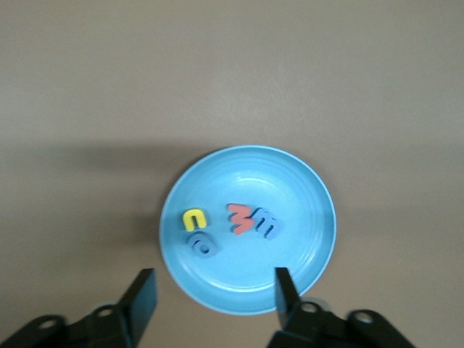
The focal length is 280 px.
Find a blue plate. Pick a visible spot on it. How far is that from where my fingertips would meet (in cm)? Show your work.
Where the fingertips would meet: pixel (215, 277), depth ≈ 16.4 cm
Blue plate: pixel (222, 249), depth ≈ 33.4 cm
Forward = object depth − fingertip depth = 33.4 − 16.4 = 17.0 cm
Right of the fingertips ≈ -0.2 cm
Down from the fingertips ≈ 2.9 cm
Distance = √(forward² + right² + down²) = √(17.0² + (-0.2)² + 2.9²) = 17.2 cm
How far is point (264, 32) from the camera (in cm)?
30.5
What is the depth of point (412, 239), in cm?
35.7
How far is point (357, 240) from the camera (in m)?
0.351
